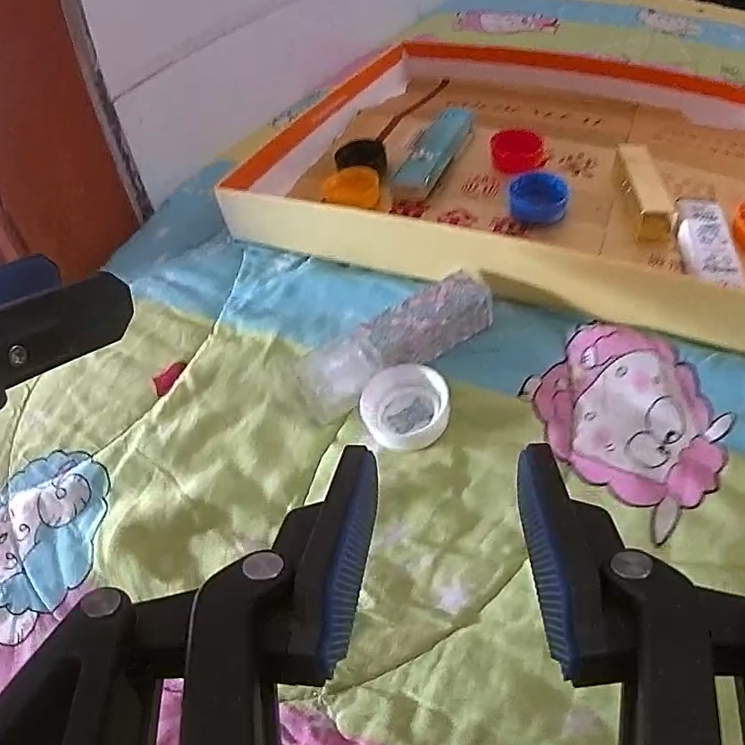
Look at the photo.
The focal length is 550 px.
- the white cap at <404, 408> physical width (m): 0.032
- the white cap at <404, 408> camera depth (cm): 19.2
